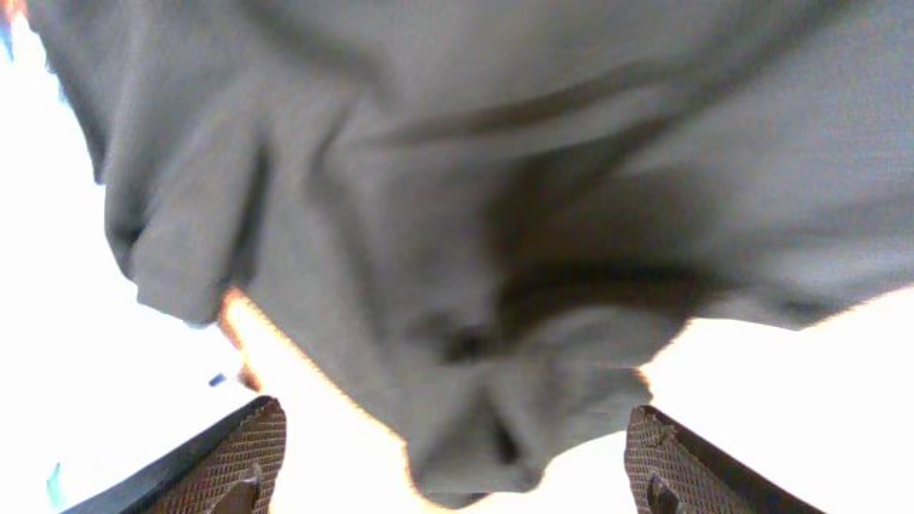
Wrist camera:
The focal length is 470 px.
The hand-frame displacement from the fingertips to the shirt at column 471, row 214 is 0.6cm to the right, 0.4cm up and 10.9cm forward.
